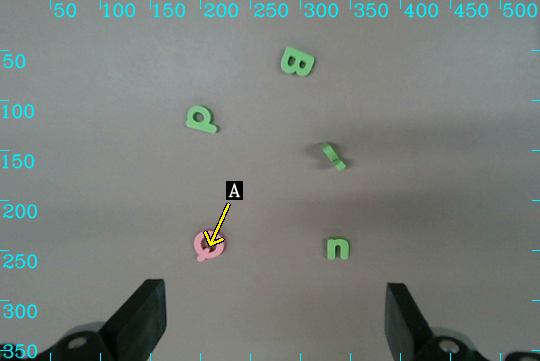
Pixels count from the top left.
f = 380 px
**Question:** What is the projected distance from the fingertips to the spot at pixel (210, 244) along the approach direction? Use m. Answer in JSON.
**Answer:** {"answer_m": 0.245}

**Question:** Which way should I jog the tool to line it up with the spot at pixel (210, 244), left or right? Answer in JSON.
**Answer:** {"answer": "left"}

